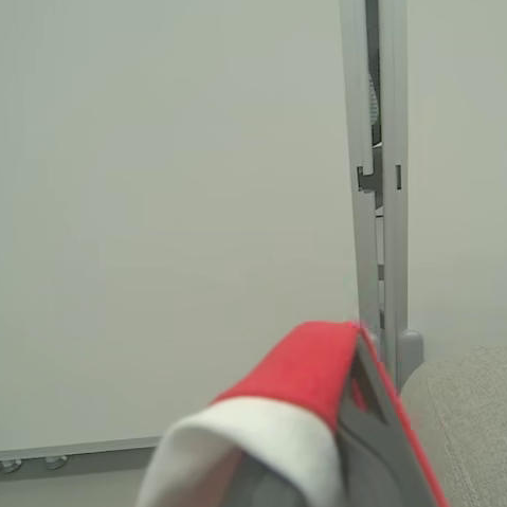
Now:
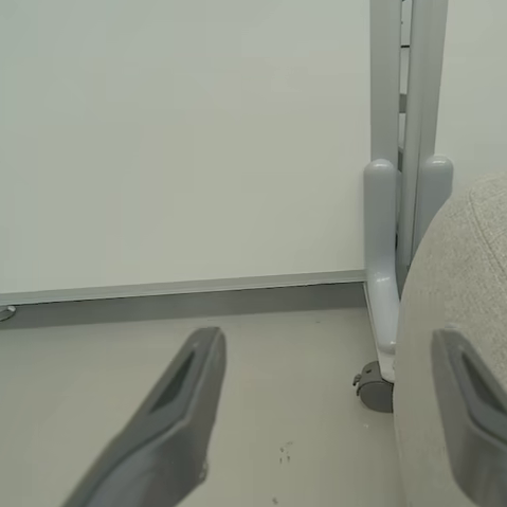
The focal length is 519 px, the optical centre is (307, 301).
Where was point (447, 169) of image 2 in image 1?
[418, 340]
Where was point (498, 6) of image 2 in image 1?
[441, 231]
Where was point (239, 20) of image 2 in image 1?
[263, 245]
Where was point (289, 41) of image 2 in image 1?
[298, 257]
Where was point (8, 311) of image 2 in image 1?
[61, 461]
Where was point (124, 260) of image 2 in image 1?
[167, 415]
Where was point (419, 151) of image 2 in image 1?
[396, 327]
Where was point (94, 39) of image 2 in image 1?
[161, 259]
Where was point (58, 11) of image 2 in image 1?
[137, 241]
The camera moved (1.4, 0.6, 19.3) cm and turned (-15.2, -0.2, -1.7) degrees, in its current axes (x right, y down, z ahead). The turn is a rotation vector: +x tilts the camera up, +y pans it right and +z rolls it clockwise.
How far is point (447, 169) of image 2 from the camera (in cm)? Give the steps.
Same point in image 1: (418, 340)
Lens distortion: small
Without the rotation = (418, 340) rotated by (15.2, 0.2, 1.7) degrees = (422, 204)
Parallax in y = 204 - 169 = 35 px
Pixels from centre = 204 - 301 = -97 px
Depth = (focal length * move down - pixels from centre * move ahead) / parallax = (519 * 0.6 - (-97) * 19.3) / 35 = (311.4 - (-1872.1)) / 35 = 2183.5 / 35 = 62.4 cm
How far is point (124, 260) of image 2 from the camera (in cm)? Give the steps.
Same point in image 1: (167, 415)
Lens distortion: small
Without the rotation = (167, 415) rotated by (15.2, 0.2, 1.7) degrees = (171, 271)
Parallax in x = 171 - 124 = 47 px
Pixels from centre = 171 - 307 = -136 px
Depth = (focal length * move right - pixels from centre * move ahead) / parallax = (519 * 1.4 - (-136) * 19.3) / 47 = (726.6 - (-2624.8)) / 47 = 3351.4 / 47 = 71.3 cm
